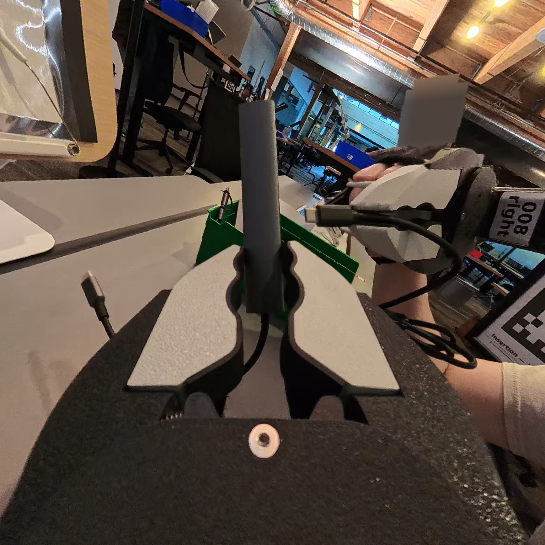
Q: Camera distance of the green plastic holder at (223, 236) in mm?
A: Roughly 398 mm.
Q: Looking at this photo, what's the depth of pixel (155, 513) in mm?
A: Roughly 41 mm.
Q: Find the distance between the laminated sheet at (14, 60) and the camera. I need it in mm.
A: Roughly 200 mm.
